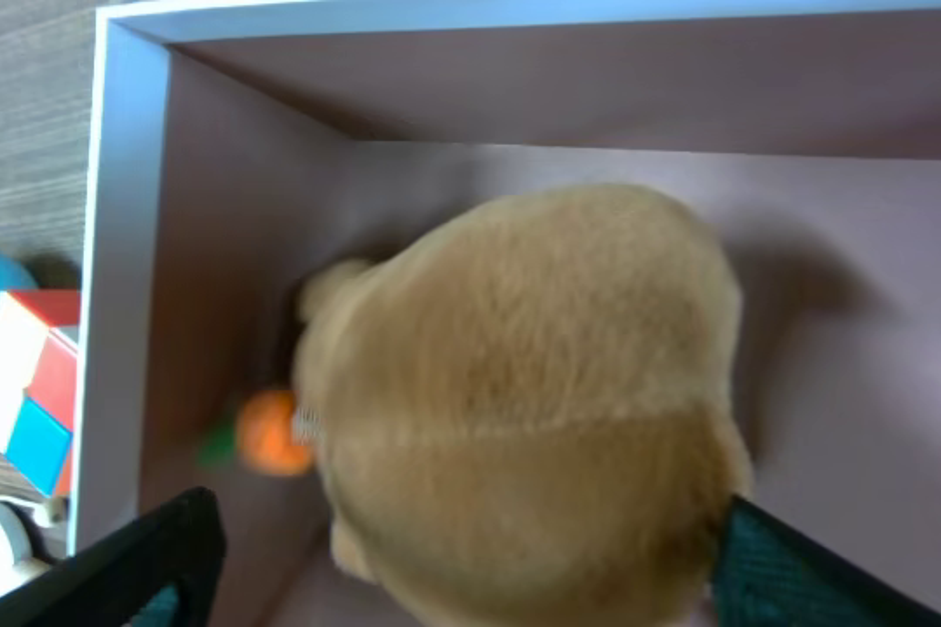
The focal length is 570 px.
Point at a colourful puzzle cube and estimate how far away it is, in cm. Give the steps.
Pixel: (20, 401)
Edges: (15, 465), (24, 292)
Apparent span = sqrt((24 - 15)^2 + (465 - 292)^2) = 173 px
Real span: about 5.5 cm
Depth = focal length * real span / apparent span = 570 * 5.5 / 173 = 18.1 cm
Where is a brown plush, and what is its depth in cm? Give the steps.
Pixel: (514, 356)
Edges: (321, 423), (728, 399)
Apparent span = sqrt((728 - 321)^2 + (423 - 399)^2) = 408 px
Real span: about 6.7 cm
Depth = focal length * real span / apparent span = 570 * 6.7 / 408 = 9.4 cm
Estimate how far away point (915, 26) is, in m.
0.072
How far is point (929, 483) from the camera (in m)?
0.137
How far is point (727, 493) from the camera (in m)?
0.083
